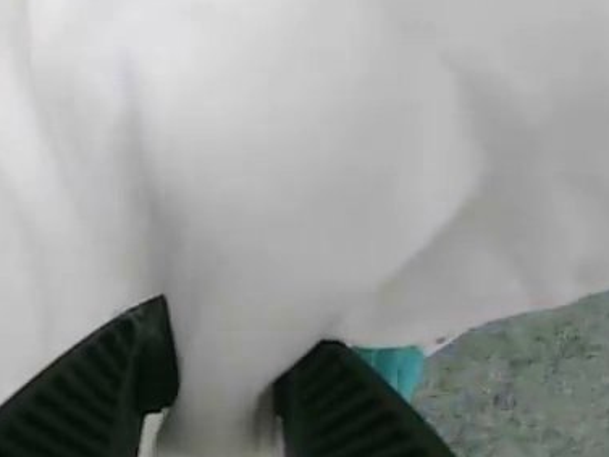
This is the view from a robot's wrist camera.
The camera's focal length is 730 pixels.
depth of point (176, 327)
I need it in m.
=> 0.127 m
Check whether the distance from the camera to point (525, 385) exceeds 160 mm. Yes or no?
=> yes
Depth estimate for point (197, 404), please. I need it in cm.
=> 12.6 cm
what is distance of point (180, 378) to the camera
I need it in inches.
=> 4.9 in
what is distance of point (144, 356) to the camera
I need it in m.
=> 0.115 m
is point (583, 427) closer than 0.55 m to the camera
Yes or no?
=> yes
